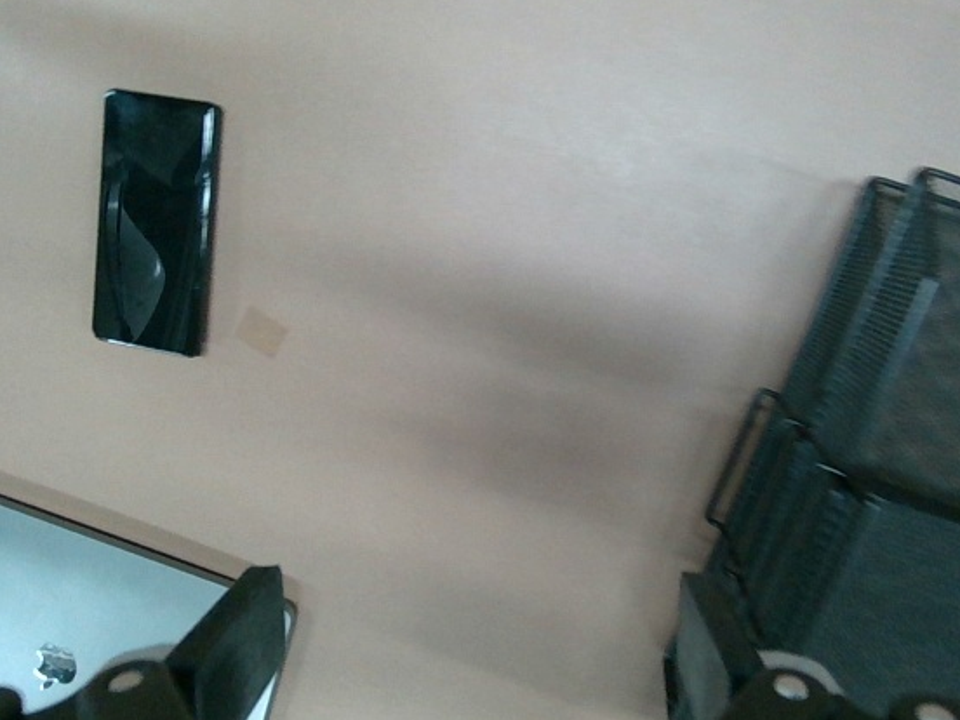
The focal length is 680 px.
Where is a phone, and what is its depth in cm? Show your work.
Position in the image: (157, 138)
Endpoints: (148, 346), (163, 96)
Apparent size = √((163 − 148)² + (346 − 96)²) = 250 px
True size ≈ 15.7 cm
Depth = focal length × true size / apparent size = 680 × 15.7 / 250 = 42.7 cm
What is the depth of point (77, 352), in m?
0.447
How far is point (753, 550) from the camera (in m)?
0.336
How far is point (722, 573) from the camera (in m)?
0.387
